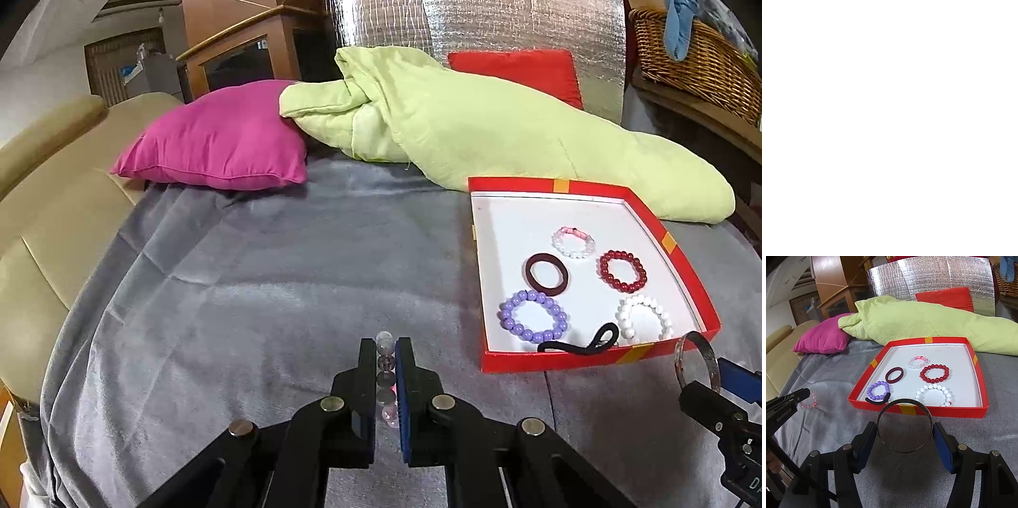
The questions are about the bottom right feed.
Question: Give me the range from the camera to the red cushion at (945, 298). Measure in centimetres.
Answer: roughly 61.9 centimetres

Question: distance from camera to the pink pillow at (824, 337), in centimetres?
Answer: roughly 53.5 centimetres

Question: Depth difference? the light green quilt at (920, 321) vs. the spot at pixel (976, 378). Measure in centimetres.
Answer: roughly 14.9 centimetres

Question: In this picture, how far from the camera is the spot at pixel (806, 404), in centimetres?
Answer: roughly 21.9 centimetres

